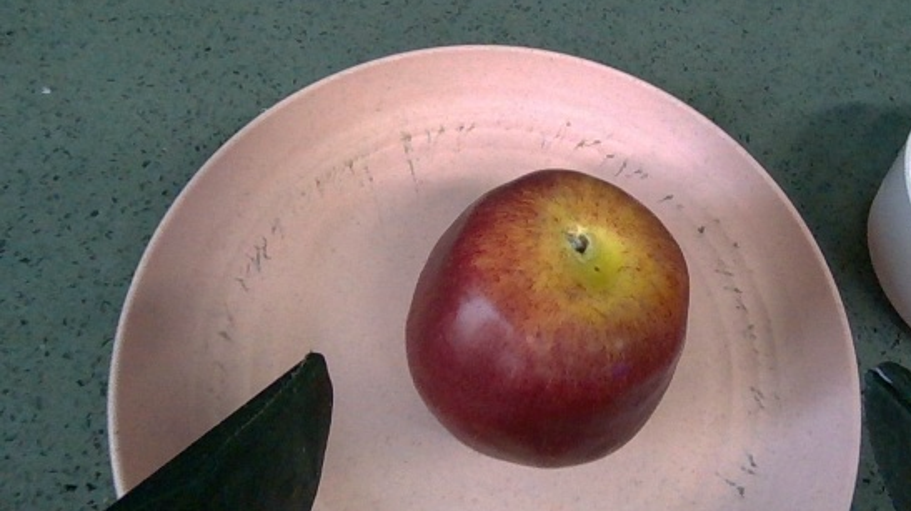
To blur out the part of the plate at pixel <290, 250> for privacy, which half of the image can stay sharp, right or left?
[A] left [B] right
[B] right
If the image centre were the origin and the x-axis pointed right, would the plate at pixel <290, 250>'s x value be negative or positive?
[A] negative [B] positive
[A] negative
